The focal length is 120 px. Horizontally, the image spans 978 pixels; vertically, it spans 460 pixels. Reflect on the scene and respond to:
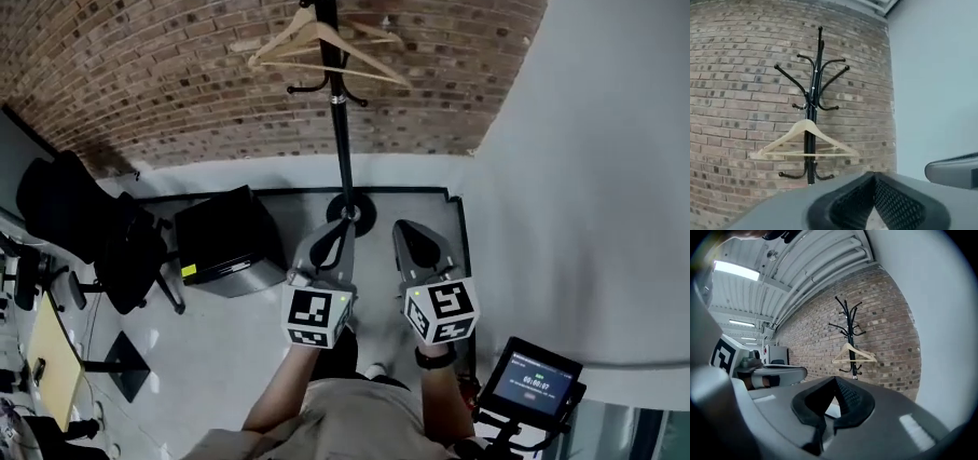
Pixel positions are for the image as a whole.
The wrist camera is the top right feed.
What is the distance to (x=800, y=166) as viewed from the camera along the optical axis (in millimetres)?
702

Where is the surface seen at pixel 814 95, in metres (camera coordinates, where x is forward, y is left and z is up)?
(0.555, 0.089, 0.090)

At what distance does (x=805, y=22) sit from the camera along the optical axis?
84.9 centimetres

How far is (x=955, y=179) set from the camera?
0.205 feet

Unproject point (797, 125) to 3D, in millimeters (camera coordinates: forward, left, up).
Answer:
(508, 155, -43)

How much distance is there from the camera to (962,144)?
35.1 cm

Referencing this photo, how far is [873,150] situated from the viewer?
0.807m

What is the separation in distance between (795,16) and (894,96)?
3.565 ft

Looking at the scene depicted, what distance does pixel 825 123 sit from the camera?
2.525 feet

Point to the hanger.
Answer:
(805,141)

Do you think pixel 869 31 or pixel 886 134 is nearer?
pixel 886 134

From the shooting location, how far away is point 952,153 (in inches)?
15.82

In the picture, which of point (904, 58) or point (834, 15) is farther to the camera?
point (834, 15)

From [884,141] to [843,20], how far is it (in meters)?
1.144

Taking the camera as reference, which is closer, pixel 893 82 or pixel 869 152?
pixel 869 152

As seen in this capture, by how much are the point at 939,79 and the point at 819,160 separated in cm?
91.0

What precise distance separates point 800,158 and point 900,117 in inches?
30.91

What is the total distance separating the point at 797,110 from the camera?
745 mm

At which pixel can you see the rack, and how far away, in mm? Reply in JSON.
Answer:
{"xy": [814, 86], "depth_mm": 564}
